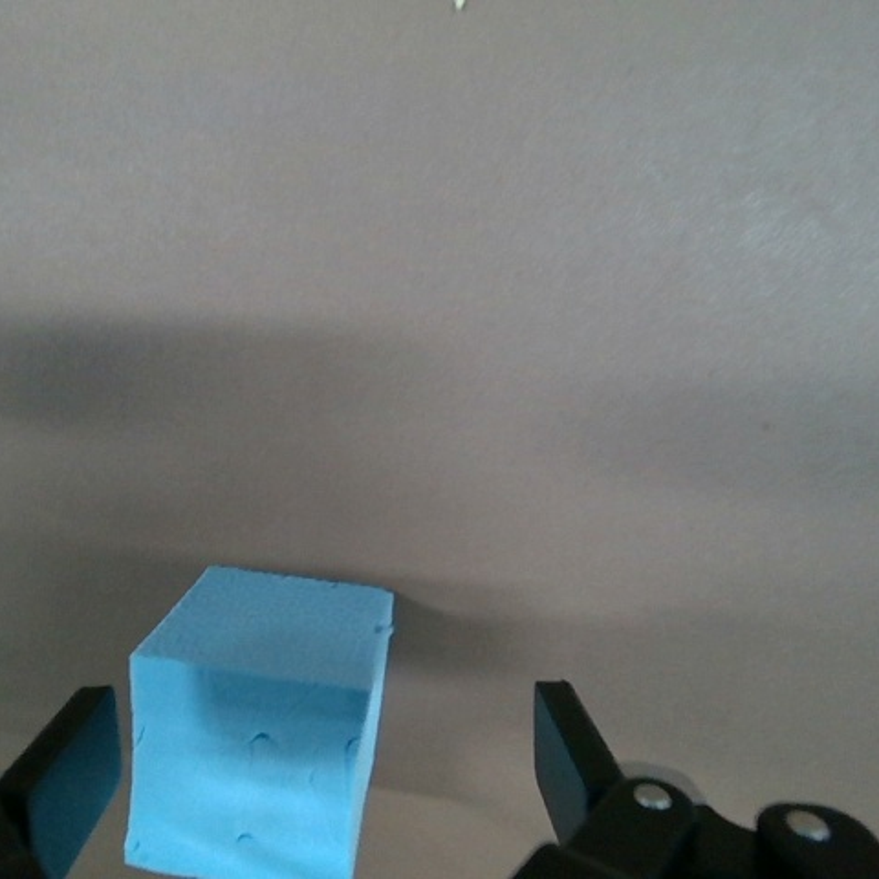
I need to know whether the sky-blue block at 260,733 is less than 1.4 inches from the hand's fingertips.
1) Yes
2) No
1) Yes
